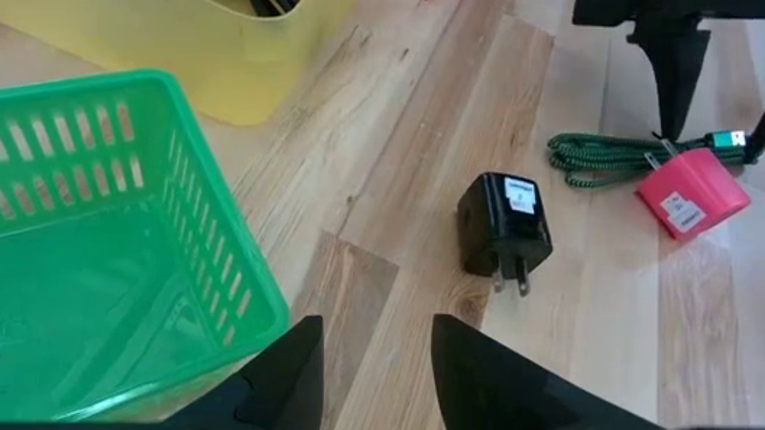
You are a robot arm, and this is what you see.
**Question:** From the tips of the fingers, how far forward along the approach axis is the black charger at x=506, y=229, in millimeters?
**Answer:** 97

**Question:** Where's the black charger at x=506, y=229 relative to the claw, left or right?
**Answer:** right

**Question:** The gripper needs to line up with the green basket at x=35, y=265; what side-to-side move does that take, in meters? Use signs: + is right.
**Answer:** -0.128

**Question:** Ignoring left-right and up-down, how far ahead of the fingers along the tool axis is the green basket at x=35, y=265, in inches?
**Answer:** 2.7

